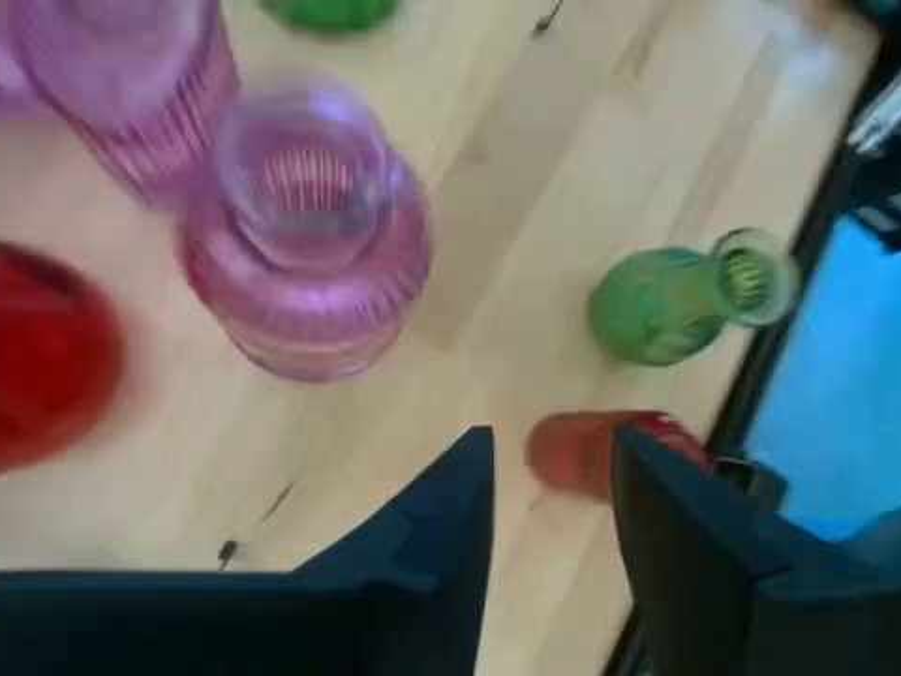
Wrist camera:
Question: Please tell me the depth of the pink vase at (306, 252) as seen from the camera.
Answer: 5.3 inches.

Question: What's the minimum gripper opening that fits around the green vase at (665, 301)?
Answer: 2.3 inches.

Question: How long would a straight line from the pink vase at (306, 252) to the green vase at (665, 301) be?
Answer: 10.0 inches.

